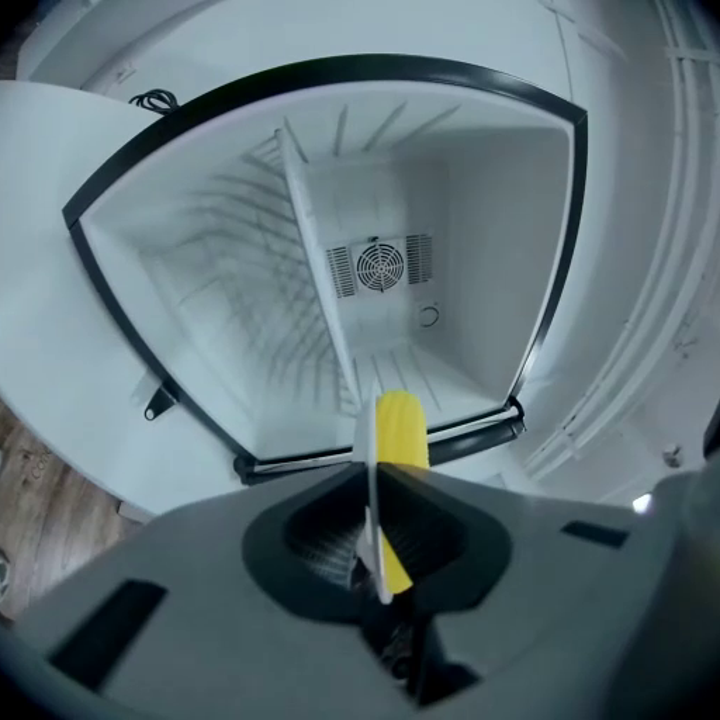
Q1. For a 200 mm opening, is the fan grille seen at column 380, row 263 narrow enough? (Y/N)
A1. Y

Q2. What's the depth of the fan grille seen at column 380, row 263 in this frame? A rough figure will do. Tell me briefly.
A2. It's roughly 337 mm from the lens.

